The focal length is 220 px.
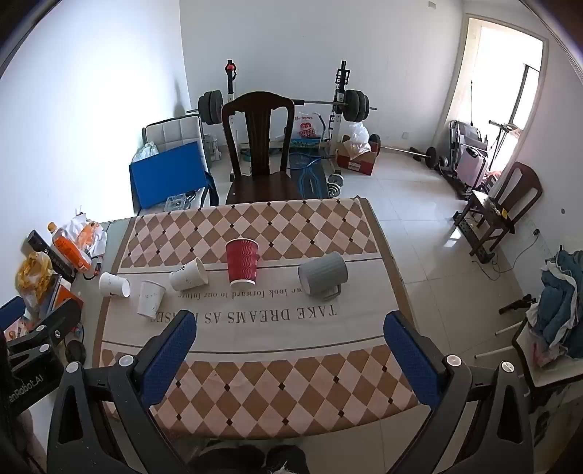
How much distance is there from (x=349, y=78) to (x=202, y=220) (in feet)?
7.146

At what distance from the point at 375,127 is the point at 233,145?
1.900 m

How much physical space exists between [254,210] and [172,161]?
2.602 feet

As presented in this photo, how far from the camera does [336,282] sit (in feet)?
1.762

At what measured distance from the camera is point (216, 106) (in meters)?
1.593

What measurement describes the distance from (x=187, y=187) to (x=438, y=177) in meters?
2.766

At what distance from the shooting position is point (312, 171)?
1.885m

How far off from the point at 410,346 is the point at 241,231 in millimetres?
653

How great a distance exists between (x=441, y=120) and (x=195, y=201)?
300.4 centimetres

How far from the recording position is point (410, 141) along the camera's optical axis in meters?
2.411

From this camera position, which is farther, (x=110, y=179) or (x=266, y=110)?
(x=266, y=110)

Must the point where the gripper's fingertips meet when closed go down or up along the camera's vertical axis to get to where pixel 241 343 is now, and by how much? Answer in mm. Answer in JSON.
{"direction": "down", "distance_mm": 187}

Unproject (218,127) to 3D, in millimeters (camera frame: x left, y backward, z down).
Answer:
(778, -2130, -1321)

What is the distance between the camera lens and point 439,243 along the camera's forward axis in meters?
1.642

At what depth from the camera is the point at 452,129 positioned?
2004mm

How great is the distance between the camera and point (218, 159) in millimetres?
2337

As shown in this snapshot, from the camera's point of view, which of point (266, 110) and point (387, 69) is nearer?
point (266, 110)

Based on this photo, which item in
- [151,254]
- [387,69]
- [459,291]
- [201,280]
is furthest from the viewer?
[387,69]

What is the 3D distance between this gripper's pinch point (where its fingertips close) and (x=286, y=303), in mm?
440

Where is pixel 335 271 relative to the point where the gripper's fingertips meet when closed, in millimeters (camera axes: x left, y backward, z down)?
(-109, -400, 19)

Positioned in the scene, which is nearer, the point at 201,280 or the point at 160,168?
the point at 201,280

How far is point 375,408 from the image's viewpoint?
39.4 centimetres

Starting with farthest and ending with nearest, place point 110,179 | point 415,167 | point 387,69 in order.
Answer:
1. point 415,167
2. point 387,69
3. point 110,179

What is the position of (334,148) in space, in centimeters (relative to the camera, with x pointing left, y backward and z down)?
(-47.8, -221.9, -107.4)

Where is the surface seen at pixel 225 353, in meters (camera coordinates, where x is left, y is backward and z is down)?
(0.150, -0.473, 0.246)

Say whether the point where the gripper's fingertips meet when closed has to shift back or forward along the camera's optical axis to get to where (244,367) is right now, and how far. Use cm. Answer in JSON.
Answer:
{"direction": "forward", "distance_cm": 32.7}

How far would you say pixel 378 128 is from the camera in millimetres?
2283
